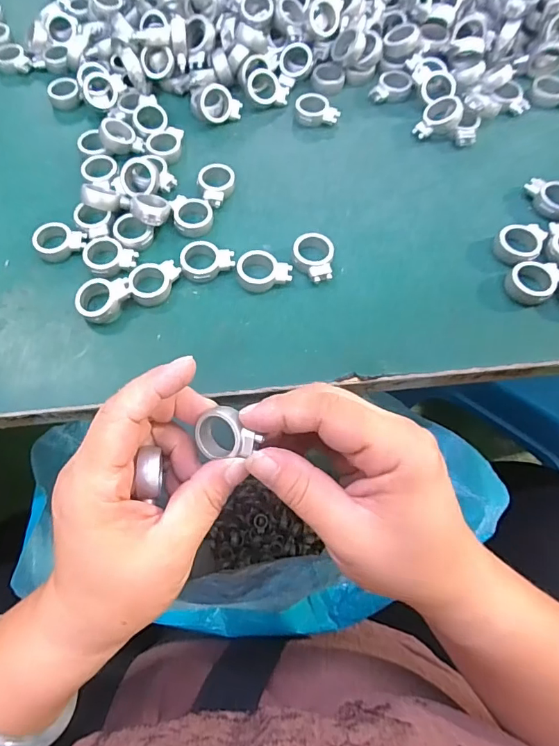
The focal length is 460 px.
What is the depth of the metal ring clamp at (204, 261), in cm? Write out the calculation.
Endpoints: (179, 261), (235, 261)
Physical span: about 3.6 cm
Span in the image = 235 - 179 = 56 px
Depth = focal length * physical span / span in the image = 460 * 3.6 / 56 = 29.6 cm
